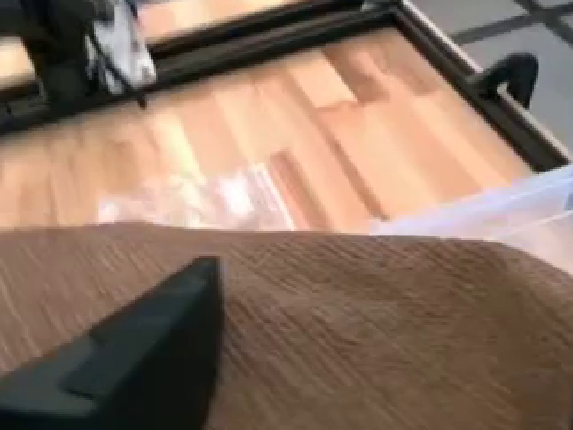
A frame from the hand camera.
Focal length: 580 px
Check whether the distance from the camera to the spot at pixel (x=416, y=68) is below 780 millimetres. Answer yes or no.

Yes.

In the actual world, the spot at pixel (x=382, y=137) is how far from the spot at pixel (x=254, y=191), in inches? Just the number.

5.2

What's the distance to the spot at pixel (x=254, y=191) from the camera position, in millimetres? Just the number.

505

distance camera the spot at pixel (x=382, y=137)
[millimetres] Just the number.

535

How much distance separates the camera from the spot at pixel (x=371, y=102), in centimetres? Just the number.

56.7

